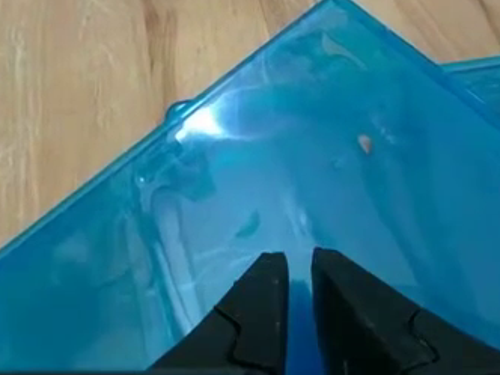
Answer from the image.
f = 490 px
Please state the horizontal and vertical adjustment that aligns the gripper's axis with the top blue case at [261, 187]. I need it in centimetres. 0.7 cm to the left, then 0.8 cm up
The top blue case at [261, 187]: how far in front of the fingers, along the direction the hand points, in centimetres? 2.6 cm
